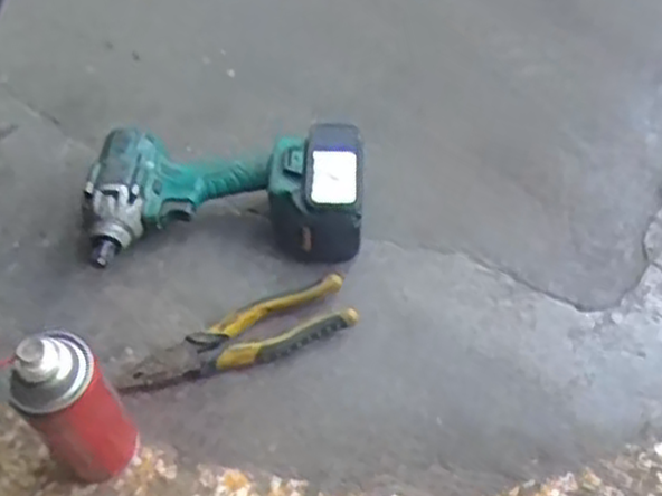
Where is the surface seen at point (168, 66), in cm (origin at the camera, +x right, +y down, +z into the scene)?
(-17.0, -19.0, 94.4)

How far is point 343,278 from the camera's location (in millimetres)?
779

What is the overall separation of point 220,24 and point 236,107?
116 millimetres

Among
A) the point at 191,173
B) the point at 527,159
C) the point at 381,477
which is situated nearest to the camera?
the point at 381,477

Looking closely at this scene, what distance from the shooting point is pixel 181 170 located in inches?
31.88

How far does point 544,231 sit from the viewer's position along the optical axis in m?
0.827

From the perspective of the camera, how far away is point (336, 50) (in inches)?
37.88

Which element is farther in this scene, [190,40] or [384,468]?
[190,40]

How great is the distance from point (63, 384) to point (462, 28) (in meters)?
0.627

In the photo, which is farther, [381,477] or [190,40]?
[190,40]

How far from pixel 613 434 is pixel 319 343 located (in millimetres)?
247

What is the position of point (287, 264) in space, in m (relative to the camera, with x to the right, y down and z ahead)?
(-0.038, 0.014, 0.797)

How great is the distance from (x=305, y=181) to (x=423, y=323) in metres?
0.158

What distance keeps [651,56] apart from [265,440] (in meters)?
0.632

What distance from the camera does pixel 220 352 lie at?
2.395 ft

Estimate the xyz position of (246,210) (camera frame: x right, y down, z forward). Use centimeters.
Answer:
(-7.9, -3.5, 83.9)

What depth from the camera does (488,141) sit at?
893 mm

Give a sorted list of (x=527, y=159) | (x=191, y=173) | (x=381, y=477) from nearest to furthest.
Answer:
(x=381, y=477) → (x=191, y=173) → (x=527, y=159)

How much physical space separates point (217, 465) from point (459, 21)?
0.579m

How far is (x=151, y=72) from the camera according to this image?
0.939 metres

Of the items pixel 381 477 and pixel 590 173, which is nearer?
pixel 381 477

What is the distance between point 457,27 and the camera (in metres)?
1.009

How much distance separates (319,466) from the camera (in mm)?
694
